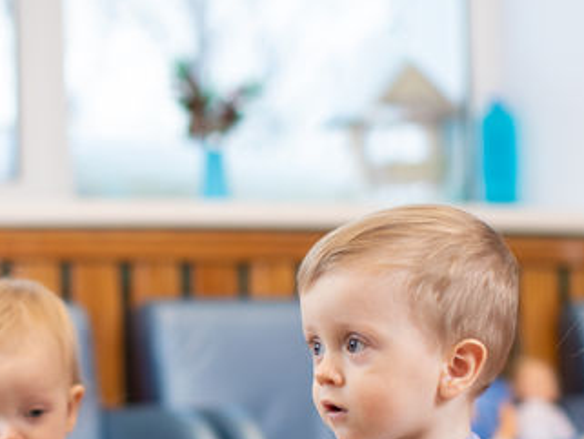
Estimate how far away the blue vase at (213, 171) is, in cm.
379.3
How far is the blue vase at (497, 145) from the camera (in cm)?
401.2
